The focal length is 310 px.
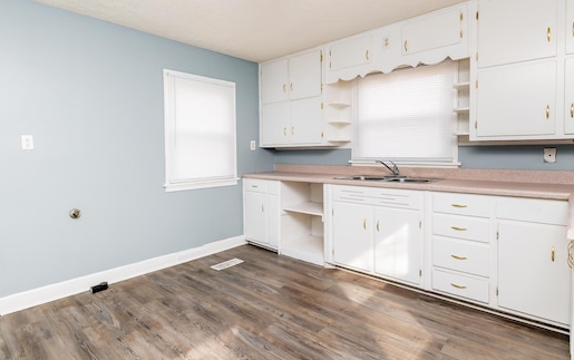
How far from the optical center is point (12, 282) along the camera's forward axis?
2298 mm

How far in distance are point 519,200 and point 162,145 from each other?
122 inches

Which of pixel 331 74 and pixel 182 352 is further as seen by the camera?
pixel 331 74

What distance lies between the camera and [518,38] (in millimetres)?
2381

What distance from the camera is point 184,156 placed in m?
3.40

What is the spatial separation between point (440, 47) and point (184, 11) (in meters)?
2.23

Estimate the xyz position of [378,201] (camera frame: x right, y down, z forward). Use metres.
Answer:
(0.82, 0.18, 2.89)

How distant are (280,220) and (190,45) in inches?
88.7

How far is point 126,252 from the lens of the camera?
295 centimetres

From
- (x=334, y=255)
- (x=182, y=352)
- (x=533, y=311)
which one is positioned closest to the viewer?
(x=182, y=352)

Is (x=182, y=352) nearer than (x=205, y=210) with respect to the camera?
Yes

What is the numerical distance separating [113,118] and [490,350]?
3.36 metres

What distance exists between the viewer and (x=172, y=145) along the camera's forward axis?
3.25 metres

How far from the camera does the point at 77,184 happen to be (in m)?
2.60

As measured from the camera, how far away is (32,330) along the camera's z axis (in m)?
2.08

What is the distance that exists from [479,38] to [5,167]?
152 inches

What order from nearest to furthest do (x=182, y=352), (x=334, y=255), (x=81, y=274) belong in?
(x=182, y=352) → (x=81, y=274) → (x=334, y=255)

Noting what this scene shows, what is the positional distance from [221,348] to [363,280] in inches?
60.1

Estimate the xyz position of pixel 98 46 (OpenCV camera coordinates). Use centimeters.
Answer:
(-173, -123, 265)

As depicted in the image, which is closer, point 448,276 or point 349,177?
point 448,276

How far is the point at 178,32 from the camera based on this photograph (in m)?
2.99

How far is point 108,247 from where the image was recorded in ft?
9.26

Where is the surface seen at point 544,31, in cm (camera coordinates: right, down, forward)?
(183, -107, 229)
